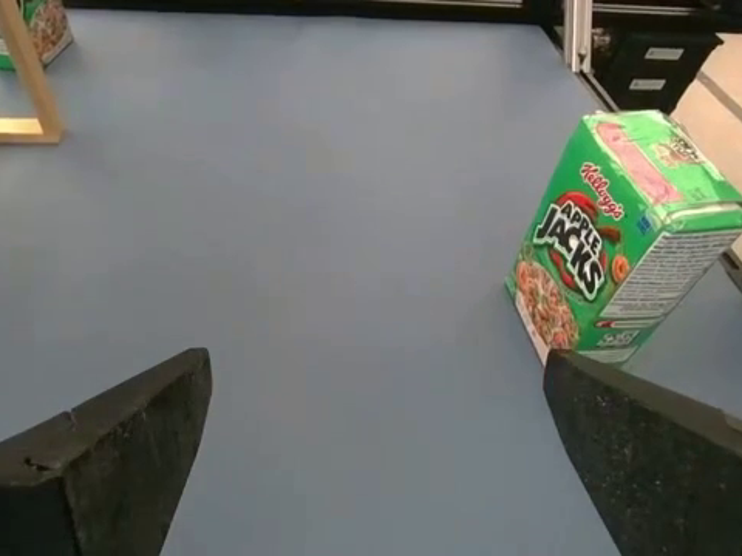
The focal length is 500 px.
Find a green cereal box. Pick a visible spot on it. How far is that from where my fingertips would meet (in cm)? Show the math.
Where the fingertips would meet: at (381, 370), depth ≈ 11.0 cm
Green cereal box: at (642, 216), depth ≈ 19.5 cm
Forward = object depth − fingertip depth = 19.5 − 11.0 = 8.5 cm
Right of the fingertips ≈ 11.1 cm
Down from the fingertips ≈ -4.5 cm
Total distance = √(forward² + right² + down²) = √(8.5² + 11.1² + (-4.5)²) = 14.7 cm
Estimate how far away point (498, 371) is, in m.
0.28
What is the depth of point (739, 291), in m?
0.33
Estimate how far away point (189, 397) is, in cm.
9.3
